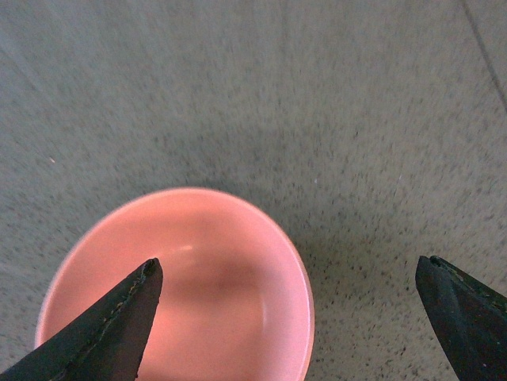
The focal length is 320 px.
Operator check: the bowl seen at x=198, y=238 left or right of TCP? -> left
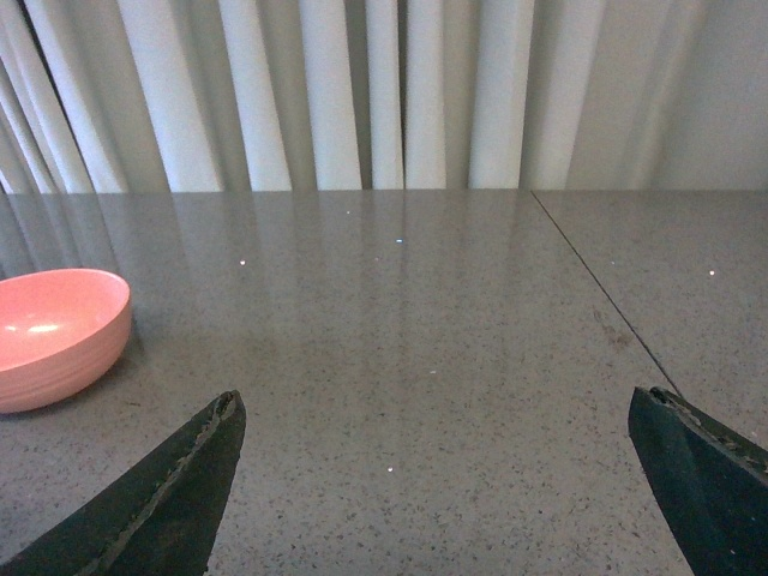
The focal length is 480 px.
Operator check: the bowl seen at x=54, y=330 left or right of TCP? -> left
